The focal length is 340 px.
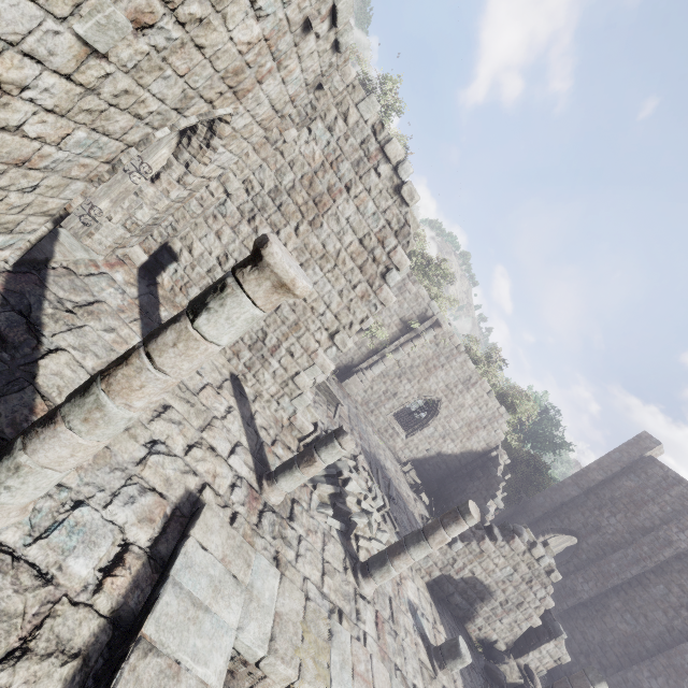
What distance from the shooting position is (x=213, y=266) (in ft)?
29.2

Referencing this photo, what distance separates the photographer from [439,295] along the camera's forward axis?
2120 cm

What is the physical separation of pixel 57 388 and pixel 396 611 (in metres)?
9.38

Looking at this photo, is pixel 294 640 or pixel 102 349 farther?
pixel 102 349

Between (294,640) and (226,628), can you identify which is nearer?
(226,628)

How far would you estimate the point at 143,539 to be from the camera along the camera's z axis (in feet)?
15.1

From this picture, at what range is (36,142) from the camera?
3.94 meters

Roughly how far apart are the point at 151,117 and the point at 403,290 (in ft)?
50.0

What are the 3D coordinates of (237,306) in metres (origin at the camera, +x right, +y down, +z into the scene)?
(-0.88, -0.31, 2.83)

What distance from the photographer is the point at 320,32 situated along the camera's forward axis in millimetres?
5938

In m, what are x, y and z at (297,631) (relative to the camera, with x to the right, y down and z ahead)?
(-0.73, 4.52, 5.40)

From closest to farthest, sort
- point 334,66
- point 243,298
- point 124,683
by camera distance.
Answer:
point 243,298
point 124,683
point 334,66

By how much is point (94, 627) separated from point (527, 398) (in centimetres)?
2741

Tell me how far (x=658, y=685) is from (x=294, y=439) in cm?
2220

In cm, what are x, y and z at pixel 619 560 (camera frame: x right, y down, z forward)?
(1614, 1268, 2014)

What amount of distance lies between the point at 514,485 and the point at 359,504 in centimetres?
2343

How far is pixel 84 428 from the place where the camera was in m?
3.08

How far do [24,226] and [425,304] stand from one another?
16.8m

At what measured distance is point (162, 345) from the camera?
291 centimetres

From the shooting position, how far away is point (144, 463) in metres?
5.33

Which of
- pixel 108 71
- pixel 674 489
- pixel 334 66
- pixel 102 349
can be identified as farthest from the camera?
pixel 674 489

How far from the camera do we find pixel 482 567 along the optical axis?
11953 millimetres

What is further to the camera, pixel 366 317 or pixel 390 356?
pixel 390 356
